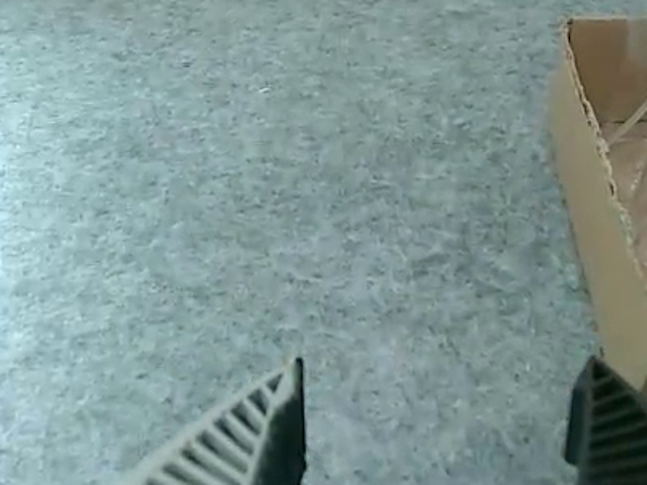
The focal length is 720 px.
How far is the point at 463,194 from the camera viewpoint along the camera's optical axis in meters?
0.320

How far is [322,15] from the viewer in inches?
16.20

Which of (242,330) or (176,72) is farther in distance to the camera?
(176,72)

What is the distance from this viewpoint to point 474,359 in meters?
0.267

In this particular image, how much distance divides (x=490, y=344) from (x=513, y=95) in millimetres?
144

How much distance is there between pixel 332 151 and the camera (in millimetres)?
342

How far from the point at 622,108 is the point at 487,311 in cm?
13.1

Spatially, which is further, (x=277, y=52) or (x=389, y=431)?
(x=277, y=52)

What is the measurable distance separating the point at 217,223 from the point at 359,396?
0.342 ft

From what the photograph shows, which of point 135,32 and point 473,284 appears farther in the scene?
point 135,32

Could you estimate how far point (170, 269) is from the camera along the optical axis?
0.303 metres

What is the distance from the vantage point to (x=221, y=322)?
0.932 ft

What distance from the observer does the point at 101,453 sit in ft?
0.835

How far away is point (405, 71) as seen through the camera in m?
0.374

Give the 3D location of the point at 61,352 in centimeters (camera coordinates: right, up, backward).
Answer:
(-9.9, -4.2, -28.3)

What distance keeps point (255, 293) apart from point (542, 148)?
0.149m

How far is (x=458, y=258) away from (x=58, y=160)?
0.627 feet

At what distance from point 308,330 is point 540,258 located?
102 mm

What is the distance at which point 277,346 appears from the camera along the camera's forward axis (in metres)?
0.274

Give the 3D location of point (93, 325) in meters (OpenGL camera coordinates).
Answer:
(-0.089, -0.033, -0.289)

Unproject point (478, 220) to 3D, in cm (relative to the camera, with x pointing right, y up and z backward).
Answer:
(6.7, 1.0, -31.1)
